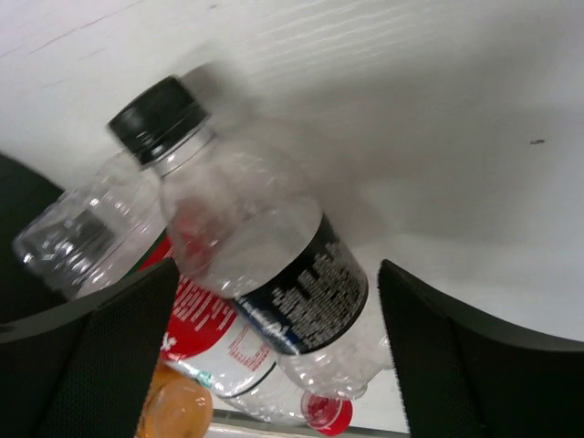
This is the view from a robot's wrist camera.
How far does the spot at (292, 283) lie from the point of view of this shot? Round it.
Answer:
13 cm
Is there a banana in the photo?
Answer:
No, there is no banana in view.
is the spot at (127, 252) further away than 9 cm from cam
Write 1 for yes and 0 for no.
Answer:
1
what is distance of the spot at (521, 26) to the camera
Round it.
Answer:
10 cm
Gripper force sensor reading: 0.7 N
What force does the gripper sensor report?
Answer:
0.7 N
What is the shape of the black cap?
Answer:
A short cylinder
Is the distance from the camera to the spot at (447, 299) greater than the distance to the spot at (338, 71)? Write 1 for yes and 0 for no.
Answer:
0
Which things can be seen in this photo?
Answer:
Clear plastic bottles, an orange rounded object, a pale surface and two dark gripper fingers are in view.
